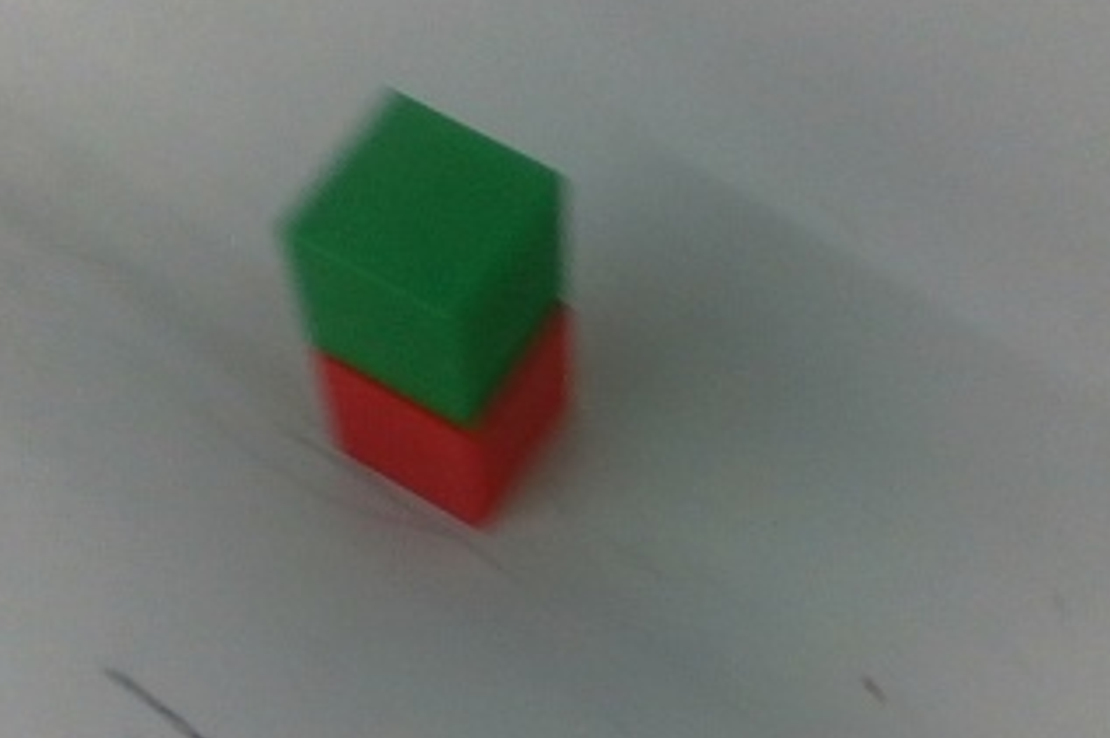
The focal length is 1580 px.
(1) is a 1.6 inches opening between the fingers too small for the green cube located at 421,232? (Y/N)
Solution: Y.
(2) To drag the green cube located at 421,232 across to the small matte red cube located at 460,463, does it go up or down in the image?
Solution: Down.
